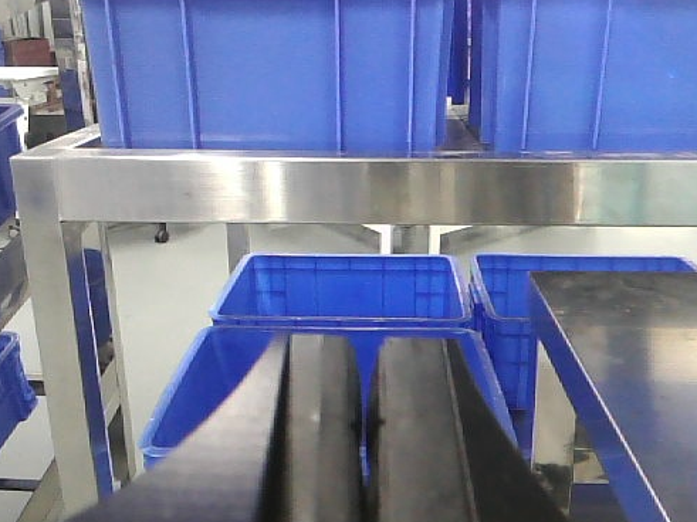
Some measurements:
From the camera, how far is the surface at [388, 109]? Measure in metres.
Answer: 0.628m
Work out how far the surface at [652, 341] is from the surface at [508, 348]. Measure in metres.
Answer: 0.605m
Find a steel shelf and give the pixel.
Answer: [374, 189]
